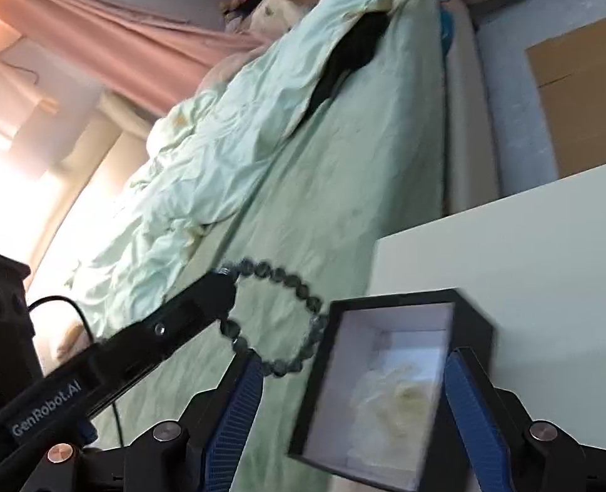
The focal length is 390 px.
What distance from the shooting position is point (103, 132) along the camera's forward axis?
2.200 meters

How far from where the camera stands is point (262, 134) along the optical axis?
72.7 cm

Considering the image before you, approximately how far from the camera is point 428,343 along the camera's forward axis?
0.832ft

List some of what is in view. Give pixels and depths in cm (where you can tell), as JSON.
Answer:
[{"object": "dark round-bead bracelet", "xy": [277, 322]}, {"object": "white bench", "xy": [565, 229], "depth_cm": 21.4}]

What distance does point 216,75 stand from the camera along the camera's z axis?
64.36 inches

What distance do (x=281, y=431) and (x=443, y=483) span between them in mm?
199

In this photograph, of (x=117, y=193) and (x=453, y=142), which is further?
(x=117, y=193)

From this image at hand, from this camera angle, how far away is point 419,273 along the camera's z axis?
0.302m

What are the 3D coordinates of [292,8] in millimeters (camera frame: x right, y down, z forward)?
(-80, -1091, 1535)

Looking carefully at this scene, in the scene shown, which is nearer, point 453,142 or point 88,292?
point 453,142

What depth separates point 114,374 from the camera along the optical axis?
11.9 centimetres

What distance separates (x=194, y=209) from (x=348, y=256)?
20.45 inches

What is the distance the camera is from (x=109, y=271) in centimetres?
121.0

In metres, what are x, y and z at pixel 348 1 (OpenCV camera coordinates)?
(0.077, -0.506, 0.678)

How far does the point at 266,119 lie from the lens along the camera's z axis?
2.370 ft

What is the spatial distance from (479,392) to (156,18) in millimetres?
2142

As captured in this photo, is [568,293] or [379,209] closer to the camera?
[568,293]

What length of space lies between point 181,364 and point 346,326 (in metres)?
0.408
